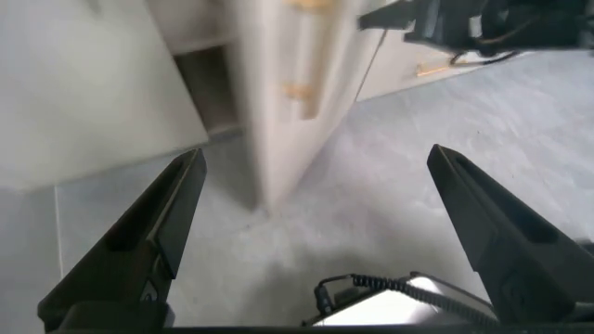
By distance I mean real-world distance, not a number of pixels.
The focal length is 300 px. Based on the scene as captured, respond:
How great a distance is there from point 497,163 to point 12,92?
3.655 ft

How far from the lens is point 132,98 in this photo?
0.531 metres

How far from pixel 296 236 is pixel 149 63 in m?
0.521

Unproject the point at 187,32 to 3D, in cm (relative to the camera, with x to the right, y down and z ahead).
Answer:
(-17.8, -22.5, 48.6)

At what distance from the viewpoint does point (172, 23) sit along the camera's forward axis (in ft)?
1.484

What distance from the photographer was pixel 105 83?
1.566 ft

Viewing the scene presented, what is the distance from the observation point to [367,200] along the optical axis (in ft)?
2.734

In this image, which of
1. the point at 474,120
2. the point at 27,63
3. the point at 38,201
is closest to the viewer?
the point at 27,63

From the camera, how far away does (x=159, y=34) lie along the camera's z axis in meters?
0.427

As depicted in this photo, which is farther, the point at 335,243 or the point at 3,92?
the point at 335,243

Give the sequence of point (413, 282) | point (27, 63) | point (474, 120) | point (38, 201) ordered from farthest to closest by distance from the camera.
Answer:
point (474, 120) → point (38, 201) → point (413, 282) → point (27, 63)

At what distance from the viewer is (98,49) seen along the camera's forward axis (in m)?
0.417

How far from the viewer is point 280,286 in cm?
74.9

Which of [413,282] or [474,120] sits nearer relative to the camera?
[413,282]

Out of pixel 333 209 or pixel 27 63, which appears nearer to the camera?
pixel 27 63

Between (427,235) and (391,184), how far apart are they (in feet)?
0.548

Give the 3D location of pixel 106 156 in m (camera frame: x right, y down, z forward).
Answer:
(-0.432, -0.033, 0.679)

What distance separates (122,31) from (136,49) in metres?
0.037

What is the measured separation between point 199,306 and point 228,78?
572mm

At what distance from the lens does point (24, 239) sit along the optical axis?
638mm

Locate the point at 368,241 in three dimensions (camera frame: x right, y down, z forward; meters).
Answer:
(0.190, 0.188, 0.799)

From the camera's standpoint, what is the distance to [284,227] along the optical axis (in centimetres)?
79.6

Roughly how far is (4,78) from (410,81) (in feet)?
2.750
